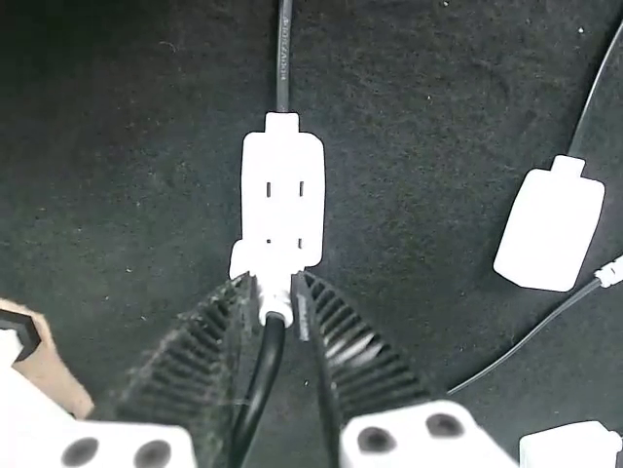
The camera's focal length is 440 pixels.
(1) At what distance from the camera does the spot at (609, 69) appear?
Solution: 18.3 centimetres
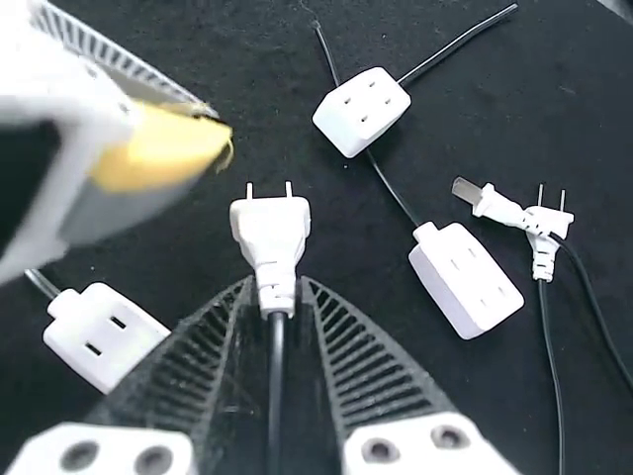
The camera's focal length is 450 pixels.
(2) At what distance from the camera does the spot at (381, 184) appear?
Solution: 23.9 centimetres
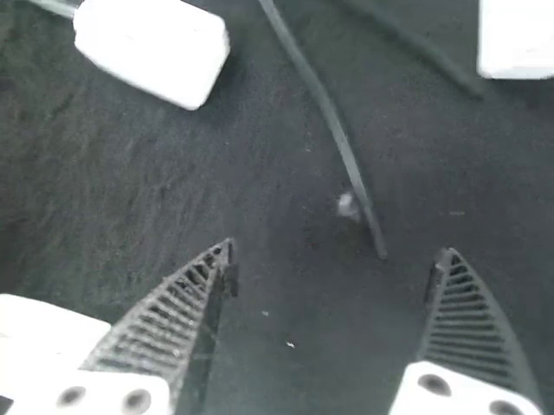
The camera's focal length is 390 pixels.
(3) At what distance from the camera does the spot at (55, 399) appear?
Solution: 7.0 centimetres
